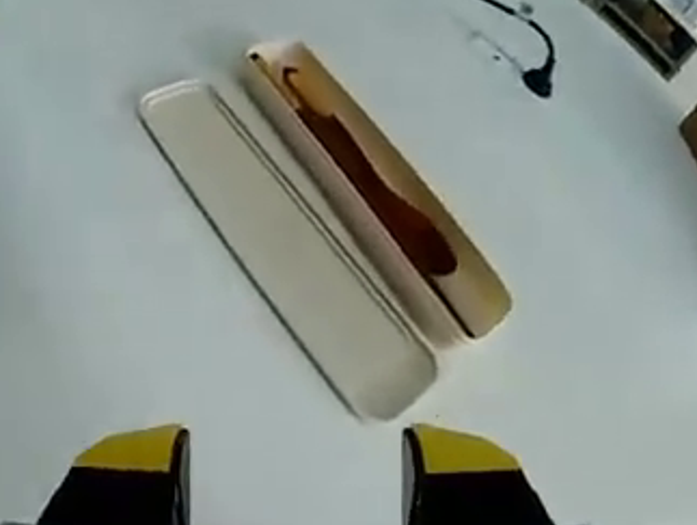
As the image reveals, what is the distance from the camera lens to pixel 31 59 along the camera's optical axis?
24.8 centimetres

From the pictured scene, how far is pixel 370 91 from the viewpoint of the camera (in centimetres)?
34.3

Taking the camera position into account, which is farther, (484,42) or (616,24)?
(616,24)

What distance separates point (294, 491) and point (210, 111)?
233 mm

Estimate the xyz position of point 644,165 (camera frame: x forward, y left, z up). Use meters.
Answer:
(0.480, -0.378, 0.112)

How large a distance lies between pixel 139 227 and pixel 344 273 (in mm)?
115

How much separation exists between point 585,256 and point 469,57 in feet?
0.77

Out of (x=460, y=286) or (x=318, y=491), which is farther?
(x=460, y=286)

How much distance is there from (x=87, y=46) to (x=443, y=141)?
28.4 centimetres

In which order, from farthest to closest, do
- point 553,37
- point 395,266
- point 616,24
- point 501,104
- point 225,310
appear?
point 616,24
point 553,37
point 501,104
point 395,266
point 225,310

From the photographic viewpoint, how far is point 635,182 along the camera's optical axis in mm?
444

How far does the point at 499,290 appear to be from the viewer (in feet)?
0.84

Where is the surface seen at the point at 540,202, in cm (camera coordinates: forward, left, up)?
(35.3, -16.0, 4.7)

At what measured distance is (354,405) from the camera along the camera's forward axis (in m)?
0.22

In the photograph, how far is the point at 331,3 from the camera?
39.8cm

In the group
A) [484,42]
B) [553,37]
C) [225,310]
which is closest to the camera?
[225,310]

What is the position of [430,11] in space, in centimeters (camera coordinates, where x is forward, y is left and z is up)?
(46.1, -10.2, 28.2)

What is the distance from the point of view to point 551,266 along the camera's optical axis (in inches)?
12.59

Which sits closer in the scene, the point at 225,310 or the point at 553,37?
the point at 225,310

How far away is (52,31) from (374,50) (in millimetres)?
276

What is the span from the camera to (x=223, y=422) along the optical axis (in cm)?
19.4

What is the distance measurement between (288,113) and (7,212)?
0.18 m

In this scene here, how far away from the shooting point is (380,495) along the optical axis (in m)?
0.20
